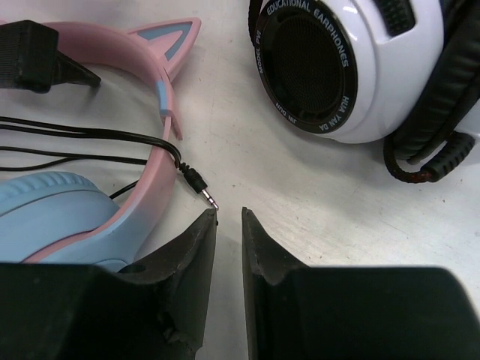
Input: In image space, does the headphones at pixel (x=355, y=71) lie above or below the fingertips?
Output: Above
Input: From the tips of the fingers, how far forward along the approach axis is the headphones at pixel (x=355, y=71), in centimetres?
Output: Roughly 2.4 centimetres
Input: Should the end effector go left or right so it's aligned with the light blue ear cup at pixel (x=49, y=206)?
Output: Left
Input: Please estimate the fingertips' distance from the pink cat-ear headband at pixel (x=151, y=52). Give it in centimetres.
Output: Roughly 11.1 centimetres
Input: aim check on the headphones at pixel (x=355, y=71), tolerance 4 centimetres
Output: No
